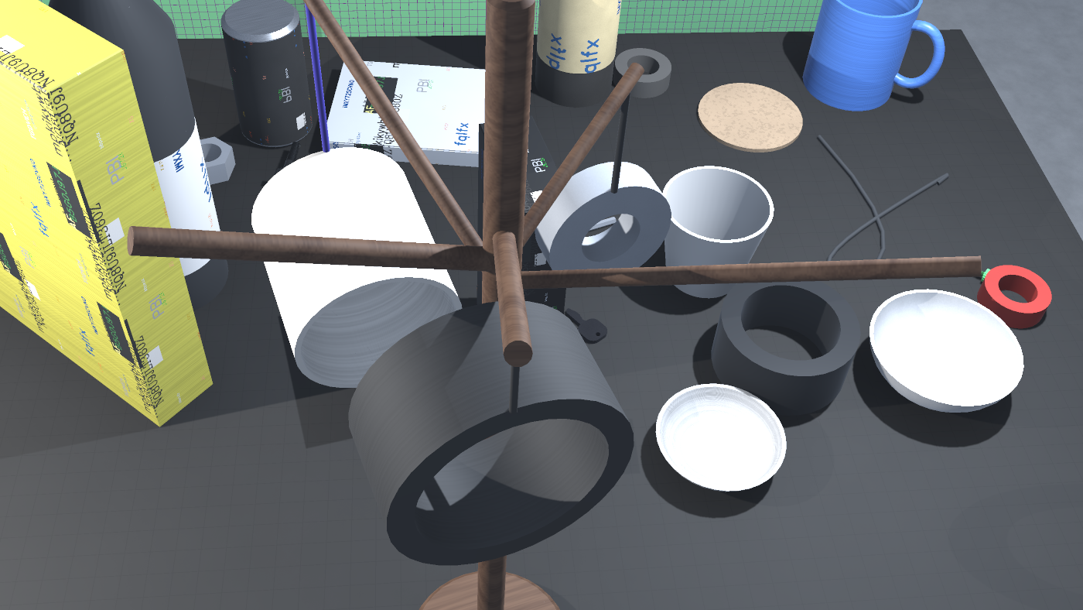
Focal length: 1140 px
farther target (the bowl at pixel x=721, y=437, the coaster at pixel x=749, y=118) ... coaster
spatial distance the roll of tape at pixel x=1019, y=286 to the coaster at pixel x=749, y=118 (centimeters) ... 29.6
required jaw opening for the bowl at pixel x=721, y=437 (centimeters) ... 9.3
straight-line distance the bowl at pixel x=721, y=437 to the cup at pixel x=715, y=217 (centimeters) ... 20.9
depth reading for the roll of tape at pixel x=1019, y=286 (centimeters) ... 95.9
